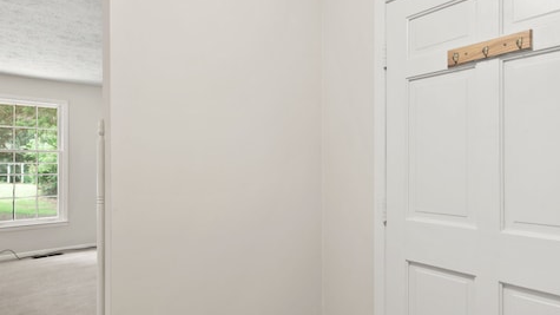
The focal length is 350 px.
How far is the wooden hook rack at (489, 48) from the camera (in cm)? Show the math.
Edges: (447, 59), (532, 39)
True size ≈ 35.1 cm
Size in pixels = √((532 - 447)² + (59 - 39)²) = 87 px
Depth = focal length · true size / size in pixels = 350 · 35.1 / 87 = 141.2 cm
